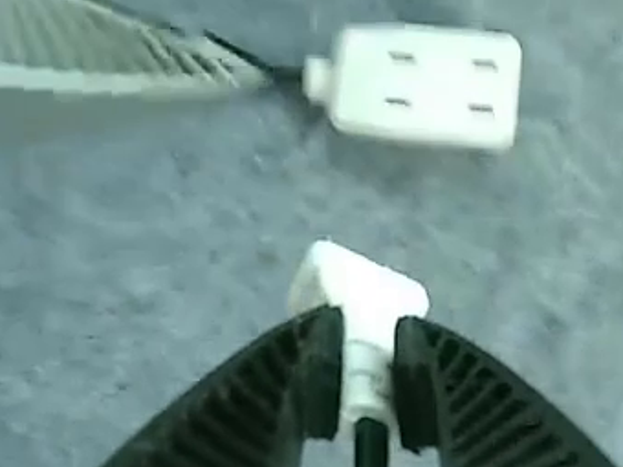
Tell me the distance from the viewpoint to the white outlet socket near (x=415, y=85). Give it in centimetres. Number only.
21
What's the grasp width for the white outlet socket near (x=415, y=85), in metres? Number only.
0.03
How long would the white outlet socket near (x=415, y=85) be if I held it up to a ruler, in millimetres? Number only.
57
